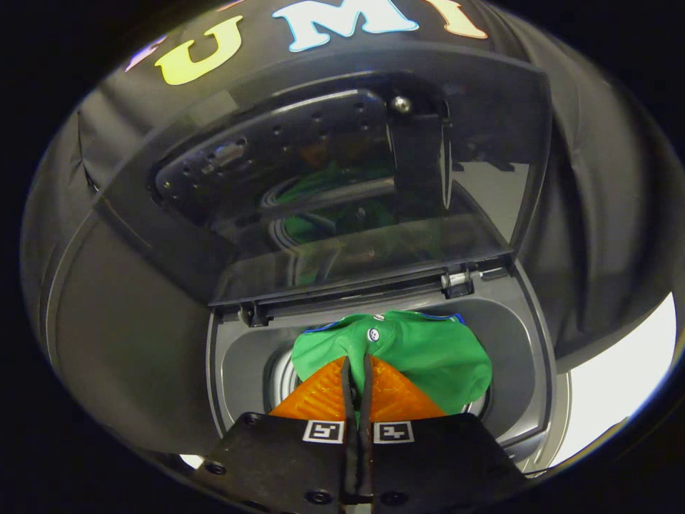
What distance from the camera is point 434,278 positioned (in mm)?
210

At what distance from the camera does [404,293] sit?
0.732 ft

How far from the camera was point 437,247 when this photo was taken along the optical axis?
0.611 ft

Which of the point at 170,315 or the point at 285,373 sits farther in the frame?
the point at 285,373

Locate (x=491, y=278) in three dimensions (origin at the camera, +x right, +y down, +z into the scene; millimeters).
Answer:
(143, 22, 193)

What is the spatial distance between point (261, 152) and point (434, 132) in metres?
0.100

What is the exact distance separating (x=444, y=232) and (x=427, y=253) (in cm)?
2.9

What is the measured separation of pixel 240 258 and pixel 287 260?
0.045 metres

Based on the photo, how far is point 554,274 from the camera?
22.48 inches

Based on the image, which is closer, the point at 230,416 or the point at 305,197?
the point at 305,197

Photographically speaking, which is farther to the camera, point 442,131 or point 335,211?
point 335,211

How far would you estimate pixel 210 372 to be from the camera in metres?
0.224

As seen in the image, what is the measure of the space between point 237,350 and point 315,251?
196 millimetres

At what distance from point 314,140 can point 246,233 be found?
0.321ft

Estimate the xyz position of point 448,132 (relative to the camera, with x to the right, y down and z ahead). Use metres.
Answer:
(0.060, -0.086, 0.109)

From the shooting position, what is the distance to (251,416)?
60mm

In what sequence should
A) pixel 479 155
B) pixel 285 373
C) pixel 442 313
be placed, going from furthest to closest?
1. pixel 285 373
2. pixel 442 313
3. pixel 479 155

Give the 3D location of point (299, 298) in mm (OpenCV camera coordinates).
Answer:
(-48, 52, 248)

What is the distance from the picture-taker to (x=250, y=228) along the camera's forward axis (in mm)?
168

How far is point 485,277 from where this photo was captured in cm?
19.4

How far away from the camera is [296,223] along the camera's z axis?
0.167m

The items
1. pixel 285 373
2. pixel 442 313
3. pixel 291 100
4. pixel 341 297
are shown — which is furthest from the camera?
pixel 285 373

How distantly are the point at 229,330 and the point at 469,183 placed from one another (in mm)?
321
